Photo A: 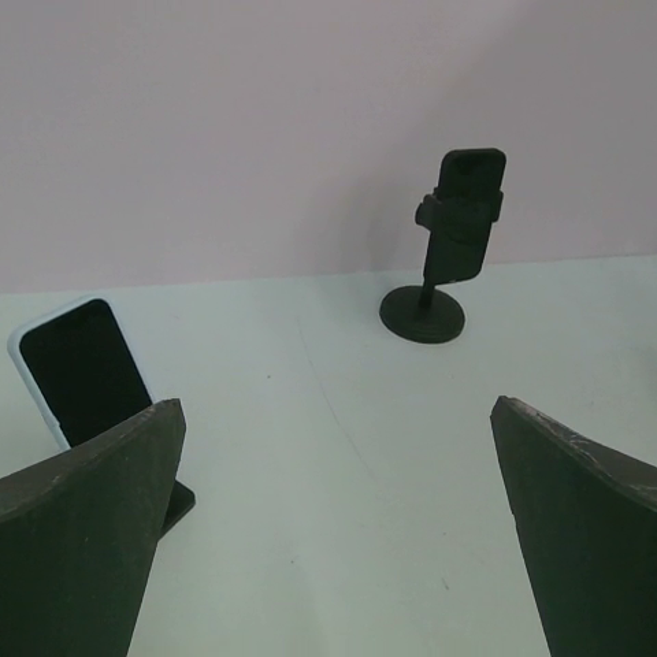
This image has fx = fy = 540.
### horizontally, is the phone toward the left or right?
Left

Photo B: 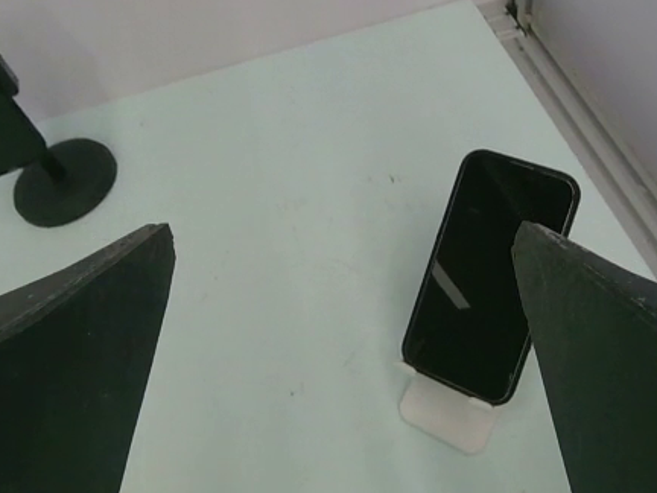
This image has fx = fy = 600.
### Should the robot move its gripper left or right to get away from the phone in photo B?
Left

